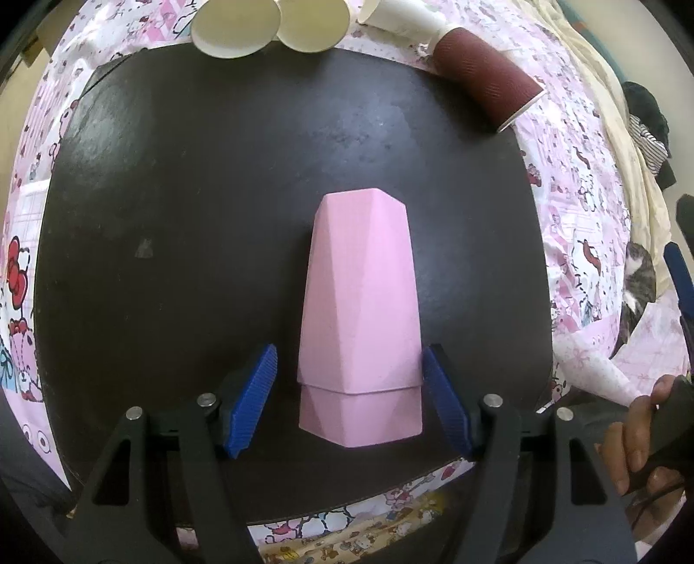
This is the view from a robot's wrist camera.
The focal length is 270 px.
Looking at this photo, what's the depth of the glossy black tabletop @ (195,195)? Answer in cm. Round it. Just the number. 14
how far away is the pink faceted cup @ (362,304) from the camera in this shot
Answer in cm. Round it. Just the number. 10
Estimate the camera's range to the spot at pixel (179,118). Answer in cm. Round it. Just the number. 14
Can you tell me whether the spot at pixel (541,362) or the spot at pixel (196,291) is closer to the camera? spot at pixel (196,291)
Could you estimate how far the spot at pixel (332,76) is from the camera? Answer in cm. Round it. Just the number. 18
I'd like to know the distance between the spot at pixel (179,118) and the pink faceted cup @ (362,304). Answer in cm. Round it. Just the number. 18
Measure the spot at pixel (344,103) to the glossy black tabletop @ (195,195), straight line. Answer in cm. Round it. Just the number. 13
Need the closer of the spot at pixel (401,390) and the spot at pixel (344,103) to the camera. spot at pixel (401,390)
